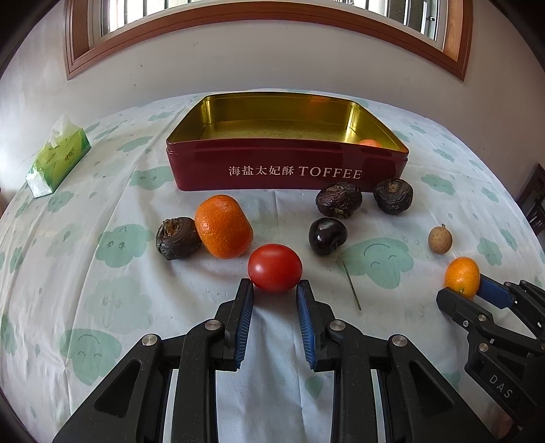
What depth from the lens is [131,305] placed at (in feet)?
0.374

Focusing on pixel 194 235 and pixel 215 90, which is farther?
pixel 215 90

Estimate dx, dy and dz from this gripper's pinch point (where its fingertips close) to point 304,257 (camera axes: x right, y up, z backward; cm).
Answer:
(2.1, 1.6, -1.6)

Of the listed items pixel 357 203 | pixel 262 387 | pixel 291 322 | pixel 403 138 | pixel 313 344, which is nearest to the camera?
pixel 313 344

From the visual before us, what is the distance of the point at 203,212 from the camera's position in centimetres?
12.1

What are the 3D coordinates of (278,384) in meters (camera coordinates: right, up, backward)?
(0.002, -0.084, -0.092)

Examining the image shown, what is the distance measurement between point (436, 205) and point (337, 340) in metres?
0.222

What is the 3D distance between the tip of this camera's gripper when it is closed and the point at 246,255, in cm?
3.1

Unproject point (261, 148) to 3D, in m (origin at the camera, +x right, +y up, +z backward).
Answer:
(-0.011, 0.066, -0.161)

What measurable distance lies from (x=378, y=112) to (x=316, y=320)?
52.1 cm

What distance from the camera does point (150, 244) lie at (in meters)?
0.146

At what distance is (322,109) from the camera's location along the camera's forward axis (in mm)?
284

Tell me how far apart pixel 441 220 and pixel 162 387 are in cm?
27.0

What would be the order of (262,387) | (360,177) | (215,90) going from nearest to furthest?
(262,387)
(360,177)
(215,90)

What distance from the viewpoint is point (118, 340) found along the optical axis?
3.79 inches

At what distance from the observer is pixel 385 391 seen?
0.051 meters

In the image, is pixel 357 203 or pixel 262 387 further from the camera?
pixel 357 203

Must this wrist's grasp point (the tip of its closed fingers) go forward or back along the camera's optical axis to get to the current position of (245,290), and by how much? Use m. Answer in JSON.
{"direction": "back", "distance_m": 0.024}

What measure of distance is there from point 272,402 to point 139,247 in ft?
0.481

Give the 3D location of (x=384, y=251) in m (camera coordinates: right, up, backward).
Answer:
(0.089, -0.017, -0.152)

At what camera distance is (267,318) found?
0.386ft

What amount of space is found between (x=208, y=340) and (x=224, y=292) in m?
0.059

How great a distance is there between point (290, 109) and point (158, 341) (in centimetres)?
32.5

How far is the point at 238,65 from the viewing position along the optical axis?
0.471 m

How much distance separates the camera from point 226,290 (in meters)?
0.128

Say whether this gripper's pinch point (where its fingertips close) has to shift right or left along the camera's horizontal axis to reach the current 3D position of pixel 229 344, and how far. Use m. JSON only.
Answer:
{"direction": "left", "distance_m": 0.017}
